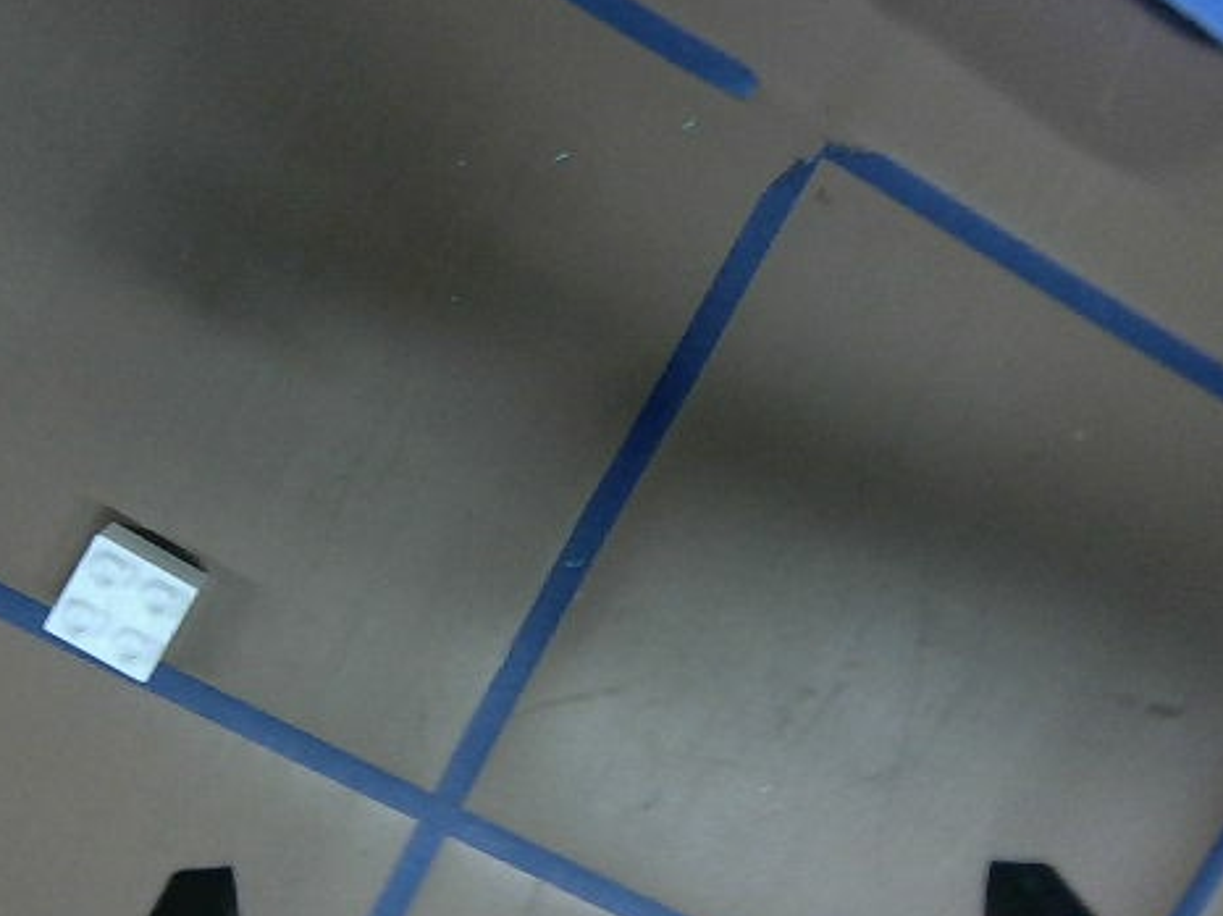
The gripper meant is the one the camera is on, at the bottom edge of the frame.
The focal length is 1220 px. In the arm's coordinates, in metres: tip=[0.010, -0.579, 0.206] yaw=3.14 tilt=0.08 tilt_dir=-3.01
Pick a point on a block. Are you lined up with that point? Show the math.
Block: at (127, 599)
Spot straight below the gripper: (509, 564)
Offset right in the image: about -0.110 m
Offset up in the image: about -0.002 m
Image right, in the arm's axes = (cos(yaw), sin(yaw)) = (cos(3.14), sin(3.14)) = (-1.000, 0.002)
Image up, in the arm's axes = (-sin(yaw), cos(yaw)) = (-0.002, -1.000)
Move = offset right * image right + offset up * image up = -0.110 * (-1.000, 0.002) + (-0.002) * (-0.002, -1.000) = (0.110, 0.002) m
Target = tip + move = (0.010, -0.579) + (0.110, 0.002) = (0.120, -0.577) m
Length of the move = sqrt(0.110^2 + 0.002^2) = 0.110 m
Lined up (within 0.02 m)? 0.110 >= 0.02, so no
